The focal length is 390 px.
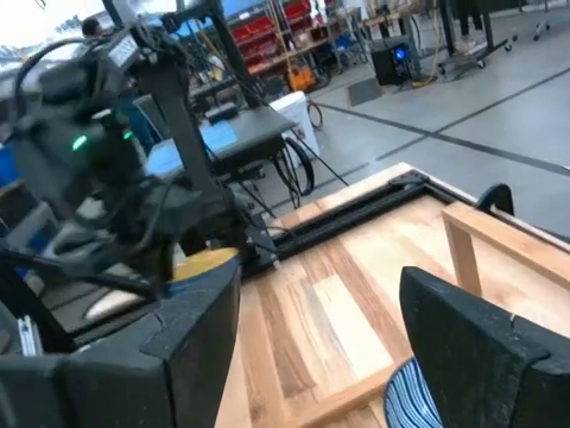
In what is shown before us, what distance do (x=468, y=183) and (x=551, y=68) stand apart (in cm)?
225.1

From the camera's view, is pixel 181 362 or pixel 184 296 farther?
pixel 184 296

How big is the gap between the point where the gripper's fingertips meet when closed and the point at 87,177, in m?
0.31

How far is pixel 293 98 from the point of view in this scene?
3.53 meters

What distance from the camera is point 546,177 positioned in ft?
7.11

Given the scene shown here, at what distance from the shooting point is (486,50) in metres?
4.58

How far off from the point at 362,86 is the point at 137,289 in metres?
5.29

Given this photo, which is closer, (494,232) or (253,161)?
(494,232)

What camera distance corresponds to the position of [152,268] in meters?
0.43

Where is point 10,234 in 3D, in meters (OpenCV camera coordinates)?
(-1.710, 0.129, 2.369)

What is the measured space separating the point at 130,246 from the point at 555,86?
3940 millimetres

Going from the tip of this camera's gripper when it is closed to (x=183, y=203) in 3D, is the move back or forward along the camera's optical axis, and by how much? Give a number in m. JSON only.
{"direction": "forward", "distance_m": 0.303}

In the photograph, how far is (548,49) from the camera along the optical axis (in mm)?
4224

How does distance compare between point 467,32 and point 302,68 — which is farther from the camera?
point 302,68

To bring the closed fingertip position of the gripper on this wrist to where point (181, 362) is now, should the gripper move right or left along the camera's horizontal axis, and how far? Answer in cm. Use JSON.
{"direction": "left", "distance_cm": 2.8}

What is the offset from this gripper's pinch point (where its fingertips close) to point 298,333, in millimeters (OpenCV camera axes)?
(8, 146, 421)

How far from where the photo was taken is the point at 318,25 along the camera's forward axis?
5554 millimetres

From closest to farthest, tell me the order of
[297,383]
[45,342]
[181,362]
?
[181,362] → [297,383] → [45,342]

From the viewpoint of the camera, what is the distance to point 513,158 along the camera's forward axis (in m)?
2.48

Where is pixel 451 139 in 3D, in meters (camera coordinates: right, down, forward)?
(1.334, -0.594, 3.064)

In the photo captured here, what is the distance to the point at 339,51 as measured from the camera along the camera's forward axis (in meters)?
5.86

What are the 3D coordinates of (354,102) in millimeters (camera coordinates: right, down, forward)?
(926, -1481, 5128)

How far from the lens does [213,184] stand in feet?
2.06

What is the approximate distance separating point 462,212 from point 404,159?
285.1 cm

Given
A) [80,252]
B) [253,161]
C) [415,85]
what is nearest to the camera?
[80,252]

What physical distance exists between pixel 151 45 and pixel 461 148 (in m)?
2.79

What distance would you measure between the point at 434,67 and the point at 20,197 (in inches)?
182.09
